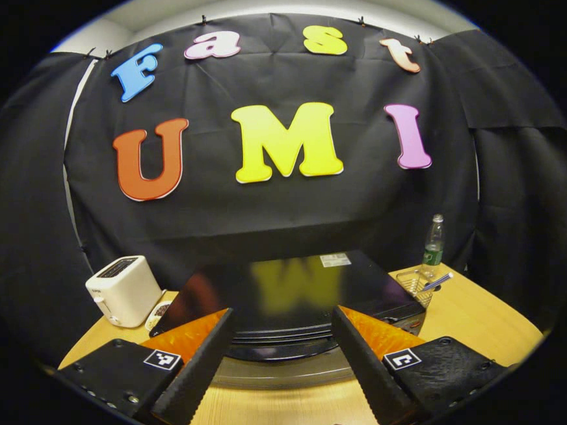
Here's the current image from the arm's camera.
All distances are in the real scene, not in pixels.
(1) How far is it from the point at (324,238) over to the point at (300,135)? Reply in plain English.
Solution: Estimated: 359 mm.
(2) In terms of distance to the camera, which is greater: the point at (213,285) or the point at (300,135)? Reply in plain English.
Solution: The point at (300,135) lies farther out.
(3) Less than 250 mm between the lens and the point at (145,320)?
Solution: No.
(4) Along the viewing direction, how far away is the point at (311,142)? Reply in plain English.
Solution: Roughly 586 mm.
(5) What depth does the camera see the point at (324,238) at? Reply in plain English.
Solution: 611 mm, roughly.
(6) From the point at (213,285), how far is the point at (311,142)? Reply in plain English.
Solution: roughly 511 mm
